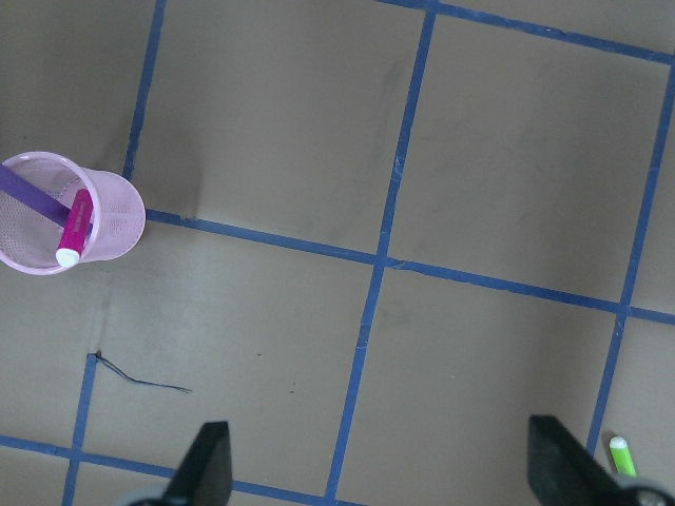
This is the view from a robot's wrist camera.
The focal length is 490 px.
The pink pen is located 27.5 cm from the end effector's fingertips.
